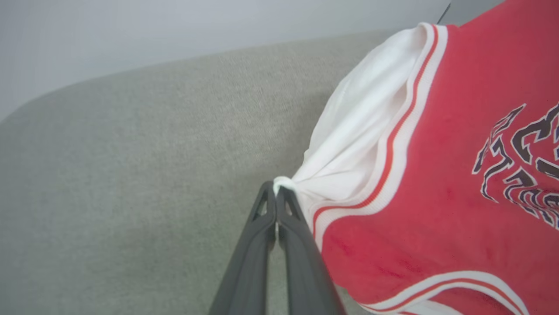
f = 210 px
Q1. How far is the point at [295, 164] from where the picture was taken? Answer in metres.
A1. Approx. 0.220 m

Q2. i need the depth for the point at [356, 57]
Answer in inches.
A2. Approx. 11.9 in

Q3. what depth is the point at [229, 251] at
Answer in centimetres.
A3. Approx. 18.6 cm

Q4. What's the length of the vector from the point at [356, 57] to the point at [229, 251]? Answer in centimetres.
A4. Approx. 29.3 cm

